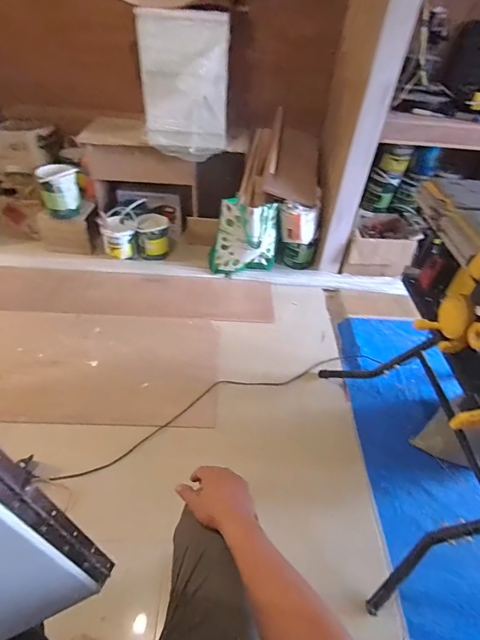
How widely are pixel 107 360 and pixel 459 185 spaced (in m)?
1.390

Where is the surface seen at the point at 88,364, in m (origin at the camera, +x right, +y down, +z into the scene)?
(-0.650, 0.191, 1.530)

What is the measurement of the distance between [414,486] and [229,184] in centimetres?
159.7

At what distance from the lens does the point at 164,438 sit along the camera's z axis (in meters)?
1.243

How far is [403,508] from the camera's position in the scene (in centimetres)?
114.4

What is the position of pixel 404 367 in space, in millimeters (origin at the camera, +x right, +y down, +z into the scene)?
(691, 200, 1499)

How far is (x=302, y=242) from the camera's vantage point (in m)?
1.859

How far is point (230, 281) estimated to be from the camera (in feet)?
5.976

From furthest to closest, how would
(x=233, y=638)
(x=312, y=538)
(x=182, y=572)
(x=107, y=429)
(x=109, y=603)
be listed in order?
(x=107, y=429) → (x=312, y=538) → (x=109, y=603) → (x=182, y=572) → (x=233, y=638)

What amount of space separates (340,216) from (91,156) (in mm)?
1246

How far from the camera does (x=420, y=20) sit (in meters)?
1.237

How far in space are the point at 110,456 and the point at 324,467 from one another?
2.496ft

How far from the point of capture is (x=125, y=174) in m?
1.827

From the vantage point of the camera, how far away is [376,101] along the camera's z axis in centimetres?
141.5

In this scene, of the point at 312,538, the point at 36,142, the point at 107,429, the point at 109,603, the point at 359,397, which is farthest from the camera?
the point at 36,142

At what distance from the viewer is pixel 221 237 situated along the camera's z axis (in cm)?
176.1

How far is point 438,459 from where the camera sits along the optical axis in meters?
1.230

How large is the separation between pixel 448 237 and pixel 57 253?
1.915m

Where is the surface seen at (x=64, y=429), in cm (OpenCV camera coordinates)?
(-59.6, 37.3, 121.2)

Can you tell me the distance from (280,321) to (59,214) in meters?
1.236

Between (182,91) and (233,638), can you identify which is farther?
(182,91)

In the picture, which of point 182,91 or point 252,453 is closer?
point 252,453
